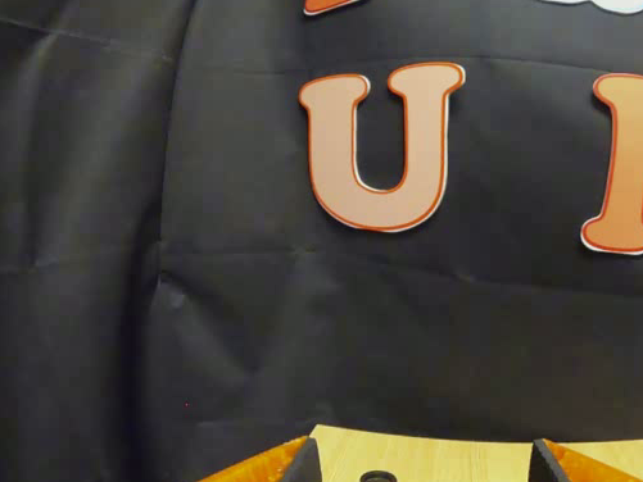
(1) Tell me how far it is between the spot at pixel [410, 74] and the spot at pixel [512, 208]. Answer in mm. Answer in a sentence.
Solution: The segment joining the spot at pixel [410, 74] and the spot at pixel [512, 208] has a length of 303 mm.
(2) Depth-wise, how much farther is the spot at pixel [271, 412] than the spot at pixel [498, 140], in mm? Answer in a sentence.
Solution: Measured from the camera, the spot at pixel [271, 412] sits behind the spot at pixel [498, 140] by 186 mm.
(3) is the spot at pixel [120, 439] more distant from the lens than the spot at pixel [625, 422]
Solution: Yes.
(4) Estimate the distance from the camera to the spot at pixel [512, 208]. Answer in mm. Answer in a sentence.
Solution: The spot at pixel [512, 208] is at a depth of 565 mm.
